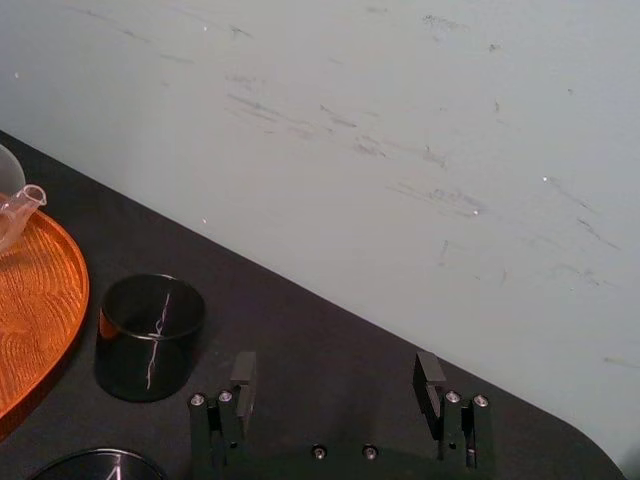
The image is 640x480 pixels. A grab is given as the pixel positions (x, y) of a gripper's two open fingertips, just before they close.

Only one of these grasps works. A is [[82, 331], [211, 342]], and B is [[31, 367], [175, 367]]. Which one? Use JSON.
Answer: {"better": "A", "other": "finger_hits_object"}

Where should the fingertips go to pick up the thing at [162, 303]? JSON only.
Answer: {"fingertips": [[80, 329], [213, 342]]}

